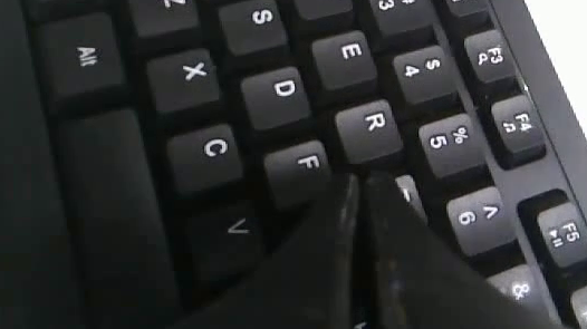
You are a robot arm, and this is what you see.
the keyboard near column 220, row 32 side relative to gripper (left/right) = left
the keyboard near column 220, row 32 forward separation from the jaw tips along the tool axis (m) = 0.03
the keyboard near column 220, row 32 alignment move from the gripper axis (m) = left 0.03, up 0.04
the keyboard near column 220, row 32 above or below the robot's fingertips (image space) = above
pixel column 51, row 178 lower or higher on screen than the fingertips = higher
